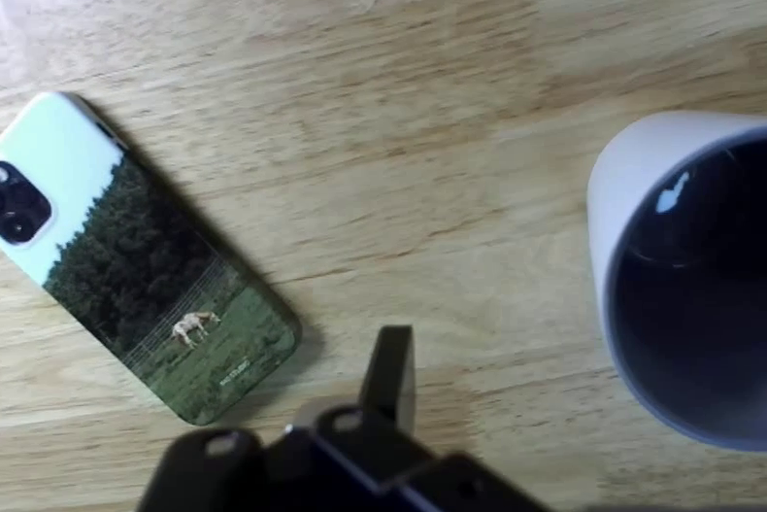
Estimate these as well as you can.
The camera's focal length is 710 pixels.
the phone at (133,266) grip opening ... 7.6 centimeters
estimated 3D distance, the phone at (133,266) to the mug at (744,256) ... 25.5 centimeters
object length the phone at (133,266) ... 14.9 centimeters
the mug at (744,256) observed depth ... 28.0 centimeters
